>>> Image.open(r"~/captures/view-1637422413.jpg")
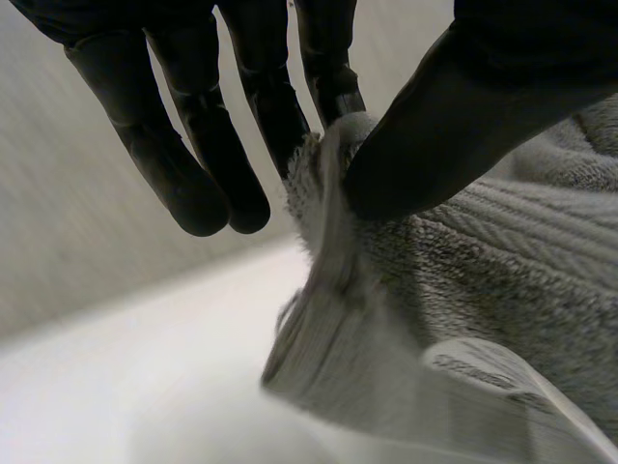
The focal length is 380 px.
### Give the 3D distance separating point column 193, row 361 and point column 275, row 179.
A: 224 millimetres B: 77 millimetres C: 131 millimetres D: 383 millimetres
D

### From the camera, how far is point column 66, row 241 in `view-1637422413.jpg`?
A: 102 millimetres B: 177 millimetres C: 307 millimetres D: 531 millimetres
D

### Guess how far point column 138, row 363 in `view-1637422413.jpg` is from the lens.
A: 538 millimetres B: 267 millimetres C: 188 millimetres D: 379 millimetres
D

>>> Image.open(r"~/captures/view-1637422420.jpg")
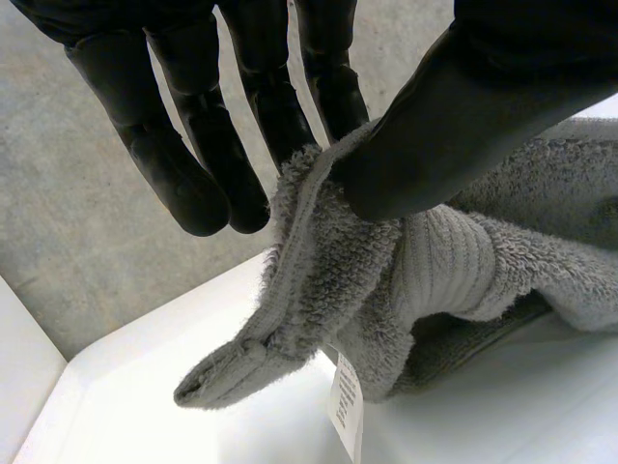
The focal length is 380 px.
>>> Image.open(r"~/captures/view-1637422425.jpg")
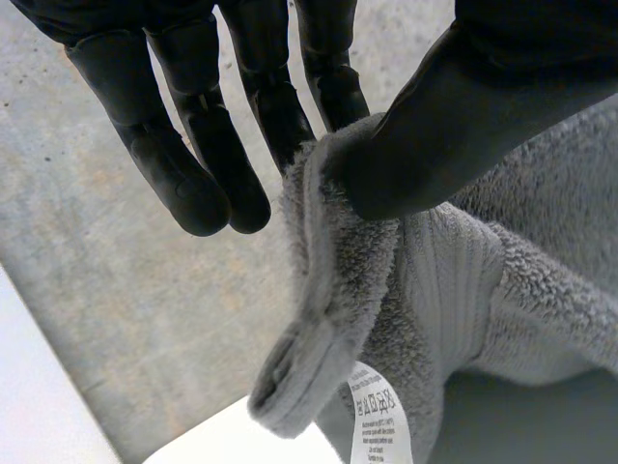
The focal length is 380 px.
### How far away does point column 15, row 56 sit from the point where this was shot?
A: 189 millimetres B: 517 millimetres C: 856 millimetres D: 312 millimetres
B

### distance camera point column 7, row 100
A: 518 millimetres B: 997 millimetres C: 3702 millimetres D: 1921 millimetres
A

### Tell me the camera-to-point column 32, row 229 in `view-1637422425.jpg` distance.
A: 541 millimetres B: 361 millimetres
A

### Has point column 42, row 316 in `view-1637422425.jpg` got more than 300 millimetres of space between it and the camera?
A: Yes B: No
A

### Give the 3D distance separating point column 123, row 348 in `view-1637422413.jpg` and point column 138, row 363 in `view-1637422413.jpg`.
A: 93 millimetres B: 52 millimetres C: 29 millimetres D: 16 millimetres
B

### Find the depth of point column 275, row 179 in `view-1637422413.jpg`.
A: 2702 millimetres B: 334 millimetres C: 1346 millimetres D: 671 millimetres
D

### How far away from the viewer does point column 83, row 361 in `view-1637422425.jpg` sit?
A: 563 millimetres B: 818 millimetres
A

